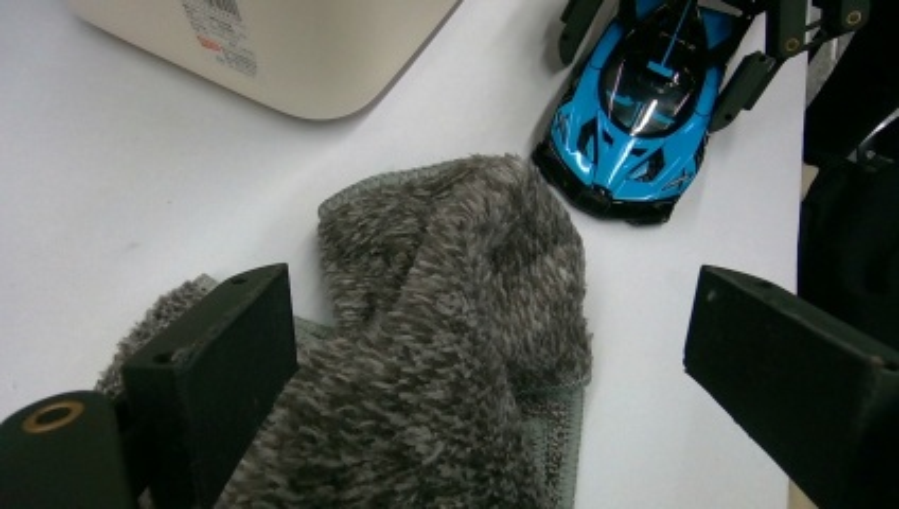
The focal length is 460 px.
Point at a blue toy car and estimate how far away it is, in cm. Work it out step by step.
Pixel: (620, 151)
Edges: (576, 72), (706, 138)
Size in pixels = √((706 − 576)² + (138 − 72)²) = 146 px
Actual size ≈ 6.5 cm
Distance = focal length × actual size ÷ size in pixels = 460 × 6.5 ÷ 146 = 20.5 cm
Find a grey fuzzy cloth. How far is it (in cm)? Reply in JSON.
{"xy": [425, 414], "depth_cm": 9.3}
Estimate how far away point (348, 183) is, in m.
0.199
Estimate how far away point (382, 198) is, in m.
0.160
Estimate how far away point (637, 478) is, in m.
0.157
